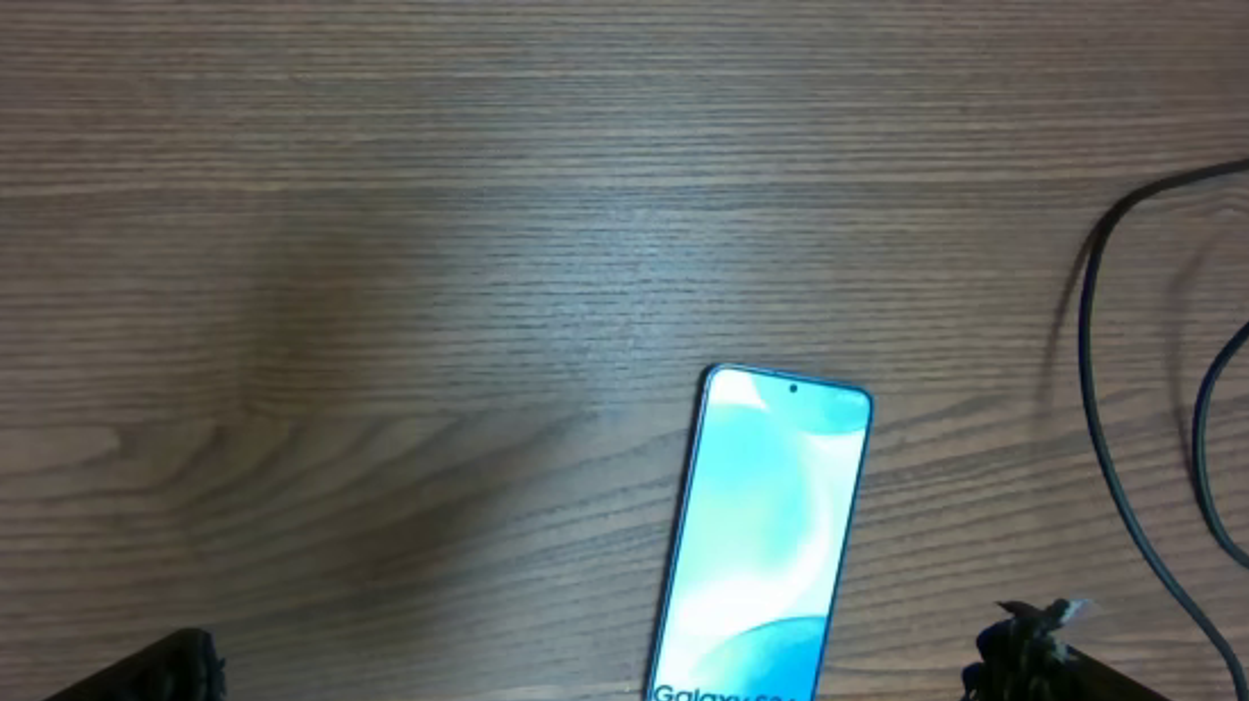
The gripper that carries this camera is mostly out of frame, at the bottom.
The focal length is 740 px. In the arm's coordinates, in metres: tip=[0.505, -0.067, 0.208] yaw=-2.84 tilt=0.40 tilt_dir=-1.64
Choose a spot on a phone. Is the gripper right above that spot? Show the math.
Phone: pixel (784, 423)
Where the gripper would land: (499, 449)
Offset right in the picture ≈ 0.119 m
Offset up in the picture ≈ 0.011 m
Picture right, in the arm's axes = (cos(yaw), sin(yaw)) = (cos(-2.84), sin(-2.84)) = (-0.955, -0.297)
Picture up, in the arm's axes = (-sin(yaw), cos(yaw)) = (0.297, -0.955)
Move = offset right × picture right + offset up × picture up = 0.119 × (-0.955, -0.297) + 0.011 × (0.297, -0.955) = (-0.110, -0.046) m
Target = tip + move = (0.505, -0.067) + (-0.110, -0.046) = (0.395, -0.113) m
Distance to move = √((-0.110)² + (-0.046)²) = 0.119 m
Lined up (within 0.02 m)? 0.119 ≥ 0.02, so no
